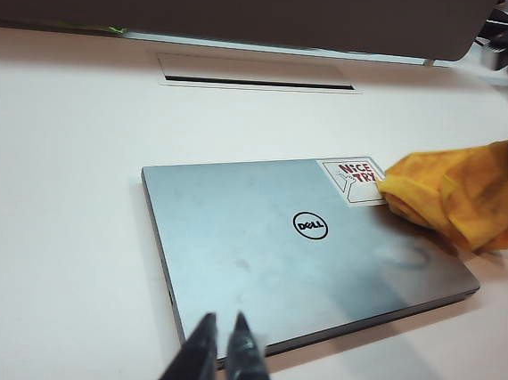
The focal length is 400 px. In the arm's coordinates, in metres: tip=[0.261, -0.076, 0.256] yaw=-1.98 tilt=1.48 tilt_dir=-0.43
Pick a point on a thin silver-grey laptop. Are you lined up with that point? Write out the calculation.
Thin silver-grey laptop: pixel (288, 242)
Where the gripper would land if lowered straight down: below the image
Offset right in the image ≈ 0.076 m
Offset up in the image ≈ 0.244 m
Image right, in the arm's axes = (cos(yaw), sin(yaw)) = (cos(-1.98), sin(-1.98)) = (-0.398, -0.917)
Image up, in the arm's axes = (-sin(yaw), cos(yaw)) = (0.917, -0.398)
Move = offset right · image right + offset up · image up = 0.076 · (-0.398, -0.917) + 0.244 · (0.917, -0.398) = (0.194, -0.167) m
Target = tip + move = (0.261, -0.076) + (0.194, -0.167) = (0.455, -0.243) m
Length of the move = √(0.194² + (-0.167)²) = 0.256 m
Lined up (within 0.02 m)? 0.256 ≥ 0.02, so no
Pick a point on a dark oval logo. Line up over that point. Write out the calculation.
Dark oval logo: pixel (309, 224)
Where the gripper would land if lowered straight down: below the image
Offset right in the image ≈ 0.102 m
Offset up in the image ≈ 0.275 m
Image right, in the arm's axes = (cos(yaw), sin(yaw)) = (cos(-1.98), sin(-1.98)) = (-0.398, -0.917)
Image up, in the arm's axes = (-sin(yaw), cos(yaw)) = (0.917, -0.398)
Move = offset right · image right + offset up · image up = 0.102 · (-0.398, -0.917) + 0.275 · (0.917, -0.398) = (0.212, -0.203) m
Target = tip + move = (0.261, -0.076) + (0.212, -0.203) = (0.473, -0.279) m
Length of the move = √(0.212² + (-0.203)²) = 0.294 m
Lined up before the move (within 0.02 m)? 0.294 ≥ 0.02, so no
